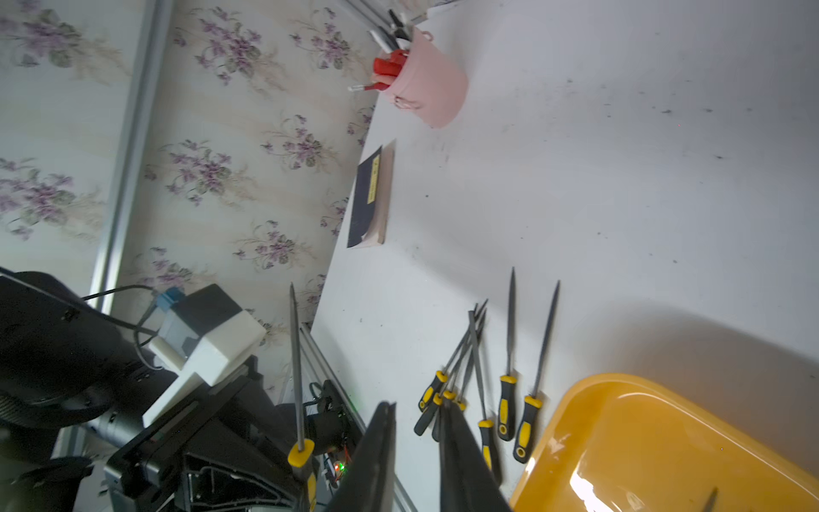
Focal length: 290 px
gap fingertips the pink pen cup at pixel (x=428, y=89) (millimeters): 422
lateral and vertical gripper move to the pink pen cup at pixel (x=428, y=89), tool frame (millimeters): right 20 and up 101
